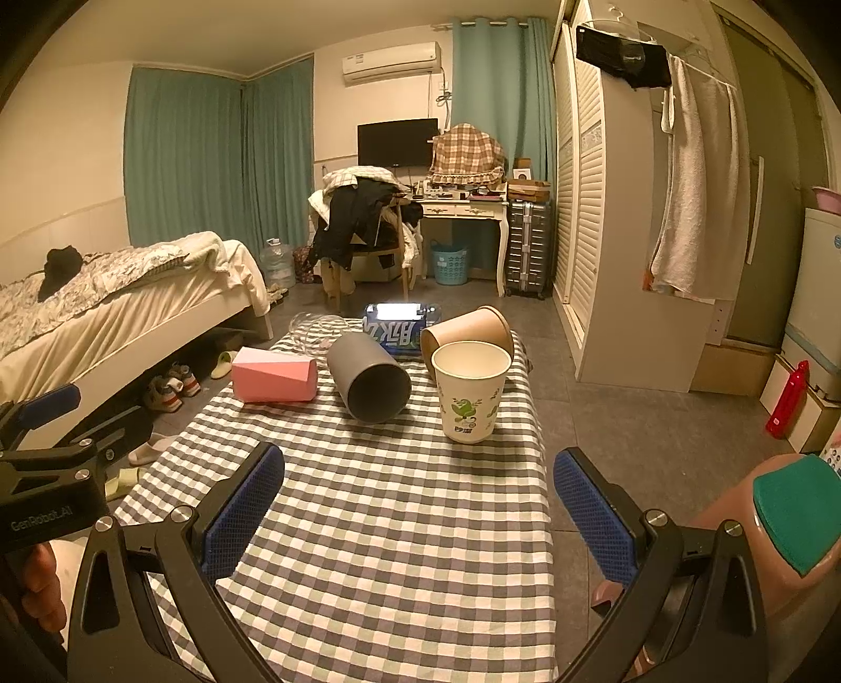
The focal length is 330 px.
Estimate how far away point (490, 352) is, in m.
0.310
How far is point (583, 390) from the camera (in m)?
1.266
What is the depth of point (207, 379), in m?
1.344
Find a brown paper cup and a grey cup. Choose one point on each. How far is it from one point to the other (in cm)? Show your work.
Brown paper cup: pixel (483, 323), depth ≈ 37.7 cm
Grey cup: pixel (375, 387), depth ≈ 36.7 cm
Offset across the image ≈ 14.6 cm
Depth offset = 37.7 - 36.7 = 1.0 cm
Total distance = √(offset across the image² + depth offset²) = √(14.6² + 1.0²) = 14.6 cm
